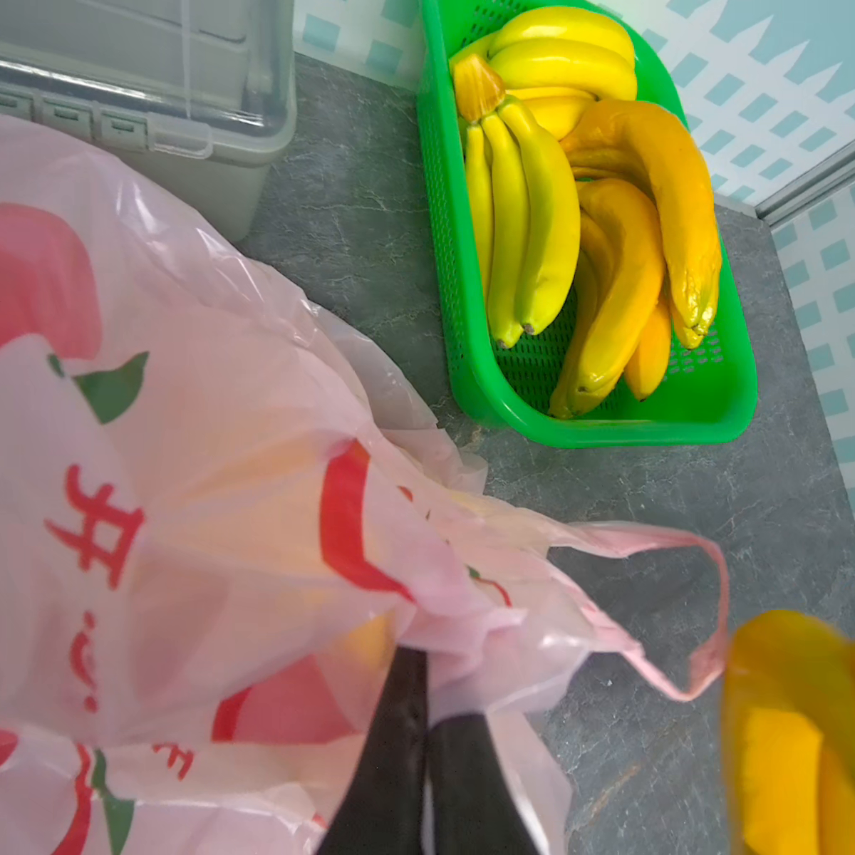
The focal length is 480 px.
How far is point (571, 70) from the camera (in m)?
0.379
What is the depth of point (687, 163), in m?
0.333
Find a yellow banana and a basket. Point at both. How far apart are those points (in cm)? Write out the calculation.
Yellow banana: pixel (553, 229), depth ≈ 33.4 cm
Basket: pixel (700, 407), depth ≈ 39.6 cm
Offset in the image plane ≈ 18.0 cm
Depth offset = 39.6 − 33.4 = 6.2 cm
Total distance = √(offset in the image plane² + depth offset²) = √(18.0² + 6.2²) = 19.0 cm
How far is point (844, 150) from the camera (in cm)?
62.0
